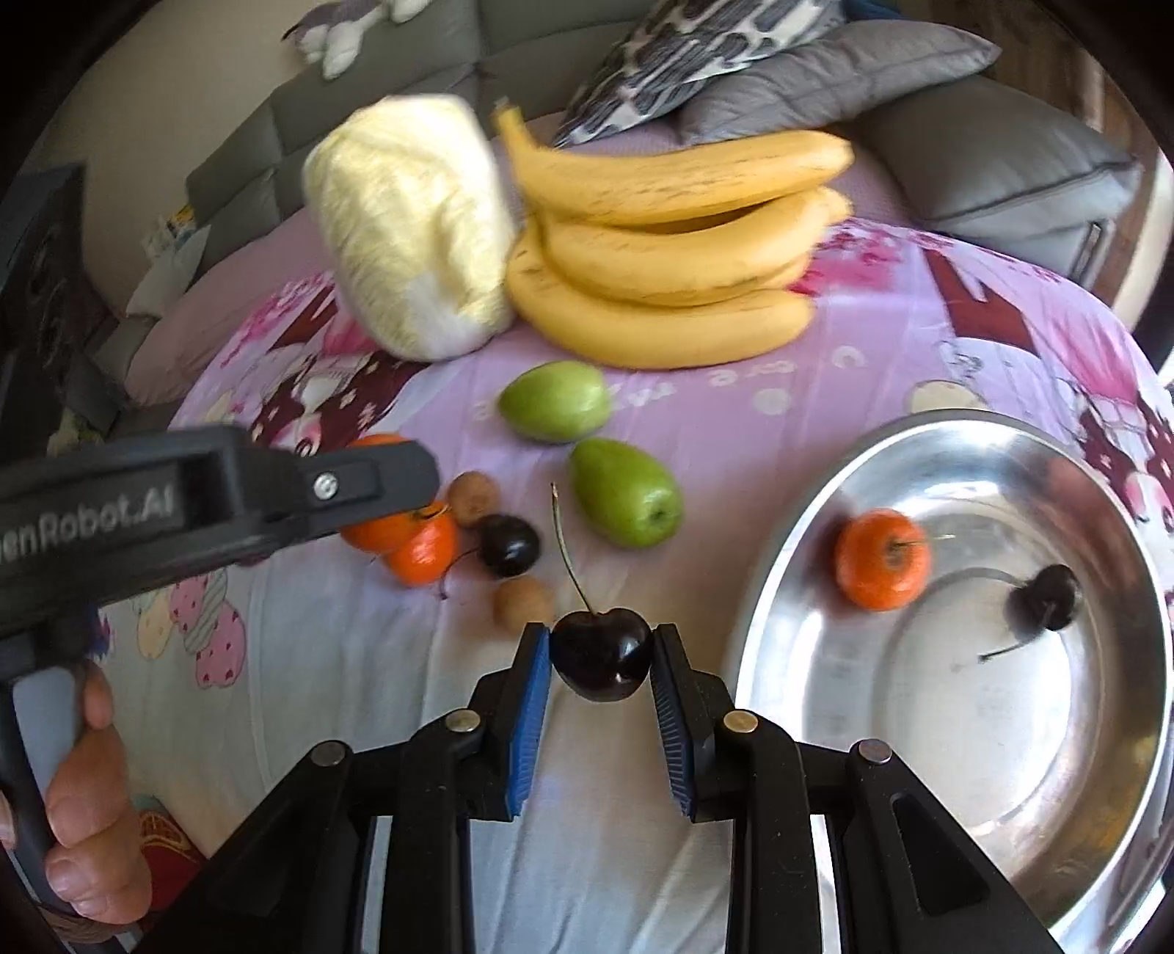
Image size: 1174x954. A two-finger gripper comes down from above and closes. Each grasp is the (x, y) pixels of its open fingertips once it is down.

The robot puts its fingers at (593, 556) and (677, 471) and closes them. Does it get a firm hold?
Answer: Yes

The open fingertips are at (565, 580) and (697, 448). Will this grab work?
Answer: Yes

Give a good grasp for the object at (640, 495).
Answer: [[566, 539], [672, 459]]

